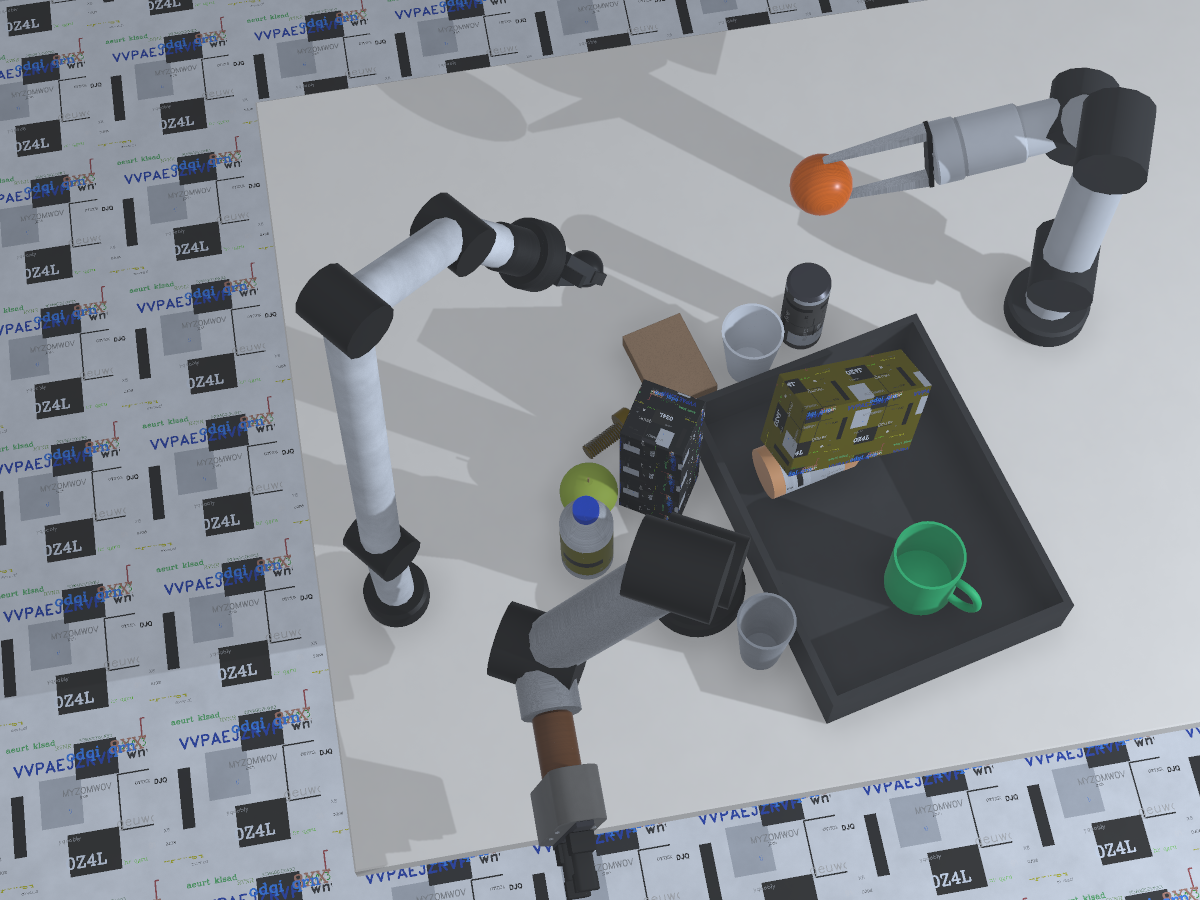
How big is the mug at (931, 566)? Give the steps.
True size ≈ 10.5 cm
Edge pixels: (929, 521), (933, 612)
Apparent size = √((933 - 929)² + (612 - 521)²) = 91 px
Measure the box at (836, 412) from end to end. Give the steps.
True size ≈ 19.2 cm
Edge pixels: (763, 430), (928, 392)
Apparent size = √((928 - 763)² + (430 - 392)²) = 169 px
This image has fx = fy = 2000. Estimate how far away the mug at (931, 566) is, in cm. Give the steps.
Distance = focal length · true size / apparent size = 2000 · 10.5 / 91 = 230.8 cm
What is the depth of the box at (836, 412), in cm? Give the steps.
Distance = focal length · true size / apparent size = 2000 · 19.2 / 169 = 227.2 cm
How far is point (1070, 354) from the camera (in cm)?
246.1
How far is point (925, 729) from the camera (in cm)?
227.7
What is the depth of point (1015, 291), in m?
2.456
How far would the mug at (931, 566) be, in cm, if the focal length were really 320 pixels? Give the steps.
Distance = focal length · true size / apparent size = 320 · 10.5 / 91 = 36.9 cm
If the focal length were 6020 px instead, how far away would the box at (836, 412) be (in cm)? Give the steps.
Distance = focal length · true size / apparent size = 6020 · 19.2 / 169 = 683.9 cm
